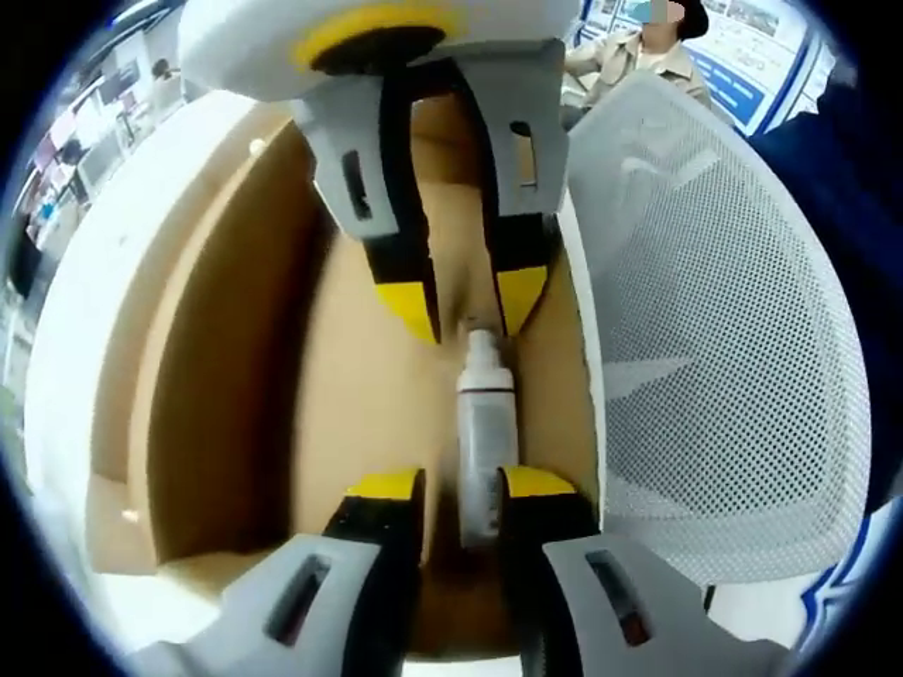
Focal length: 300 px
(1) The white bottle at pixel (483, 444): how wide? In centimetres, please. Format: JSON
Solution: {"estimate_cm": 2.6}
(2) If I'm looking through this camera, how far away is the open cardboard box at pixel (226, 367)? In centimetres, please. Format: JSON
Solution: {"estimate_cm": 11.1}
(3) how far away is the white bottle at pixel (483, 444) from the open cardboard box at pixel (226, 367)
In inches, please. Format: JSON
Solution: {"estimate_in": 5.1}
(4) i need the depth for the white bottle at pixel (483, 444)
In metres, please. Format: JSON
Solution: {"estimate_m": 0.125}
